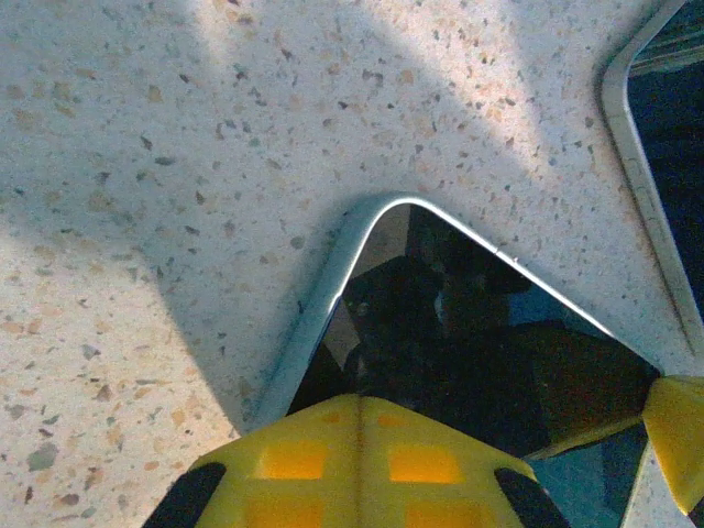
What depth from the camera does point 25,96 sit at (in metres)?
0.072

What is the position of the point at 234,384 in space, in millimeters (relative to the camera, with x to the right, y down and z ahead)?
(-25, 26, 93)

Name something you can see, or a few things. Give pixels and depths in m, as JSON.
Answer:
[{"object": "phone", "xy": [473, 341], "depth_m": 0.117}]

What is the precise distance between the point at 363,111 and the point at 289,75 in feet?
0.063

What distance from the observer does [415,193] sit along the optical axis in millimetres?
111

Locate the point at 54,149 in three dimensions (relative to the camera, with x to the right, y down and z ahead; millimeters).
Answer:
(-52, -20, 74)

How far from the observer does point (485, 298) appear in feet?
0.387

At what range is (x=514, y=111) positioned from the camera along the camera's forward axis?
125 mm

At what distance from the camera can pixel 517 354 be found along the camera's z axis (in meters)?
0.126

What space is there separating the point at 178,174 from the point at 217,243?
1.6 cm

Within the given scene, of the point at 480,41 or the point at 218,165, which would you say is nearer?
the point at 218,165

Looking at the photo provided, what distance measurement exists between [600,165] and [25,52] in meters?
0.160

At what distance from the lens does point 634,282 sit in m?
0.163

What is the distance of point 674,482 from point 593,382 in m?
0.038

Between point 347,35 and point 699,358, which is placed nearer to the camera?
point 347,35

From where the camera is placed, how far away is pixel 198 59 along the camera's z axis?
8.4 centimetres

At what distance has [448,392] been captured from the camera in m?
0.114

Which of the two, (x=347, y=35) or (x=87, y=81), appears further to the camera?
(x=347, y=35)
